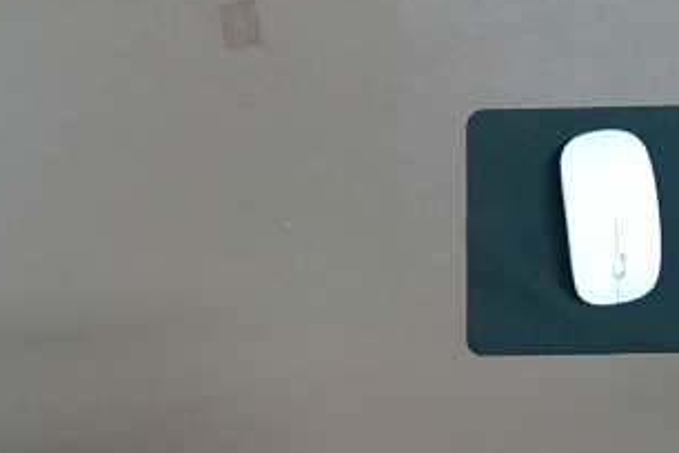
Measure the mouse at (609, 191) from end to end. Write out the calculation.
Physical span ≈ 11.3 cm
Edges: (603, 129), (622, 303)
Apparent span = √((622 - 603)² + (303 - 129)²) = 175 px
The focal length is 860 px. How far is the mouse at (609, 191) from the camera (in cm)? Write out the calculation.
Distance from the camera = focal length · physical span / apparent span = 860 · 11.3 / 175 = 55.5 cm
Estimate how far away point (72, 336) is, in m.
0.59
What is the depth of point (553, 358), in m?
0.58
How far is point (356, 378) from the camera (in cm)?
58.4
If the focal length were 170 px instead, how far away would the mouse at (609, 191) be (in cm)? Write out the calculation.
Distance from the camera = focal length · physical span / apparent span = 170 · 11.3 / 175 = 11.0 cm
